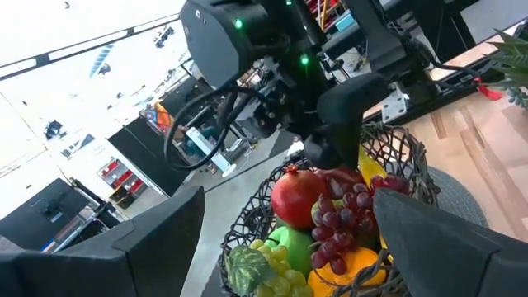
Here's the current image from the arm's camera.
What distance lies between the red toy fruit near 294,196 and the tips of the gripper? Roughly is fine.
25 centimeters in a straight line.
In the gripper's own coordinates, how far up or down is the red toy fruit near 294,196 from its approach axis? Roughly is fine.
It's 12 centimeters down.
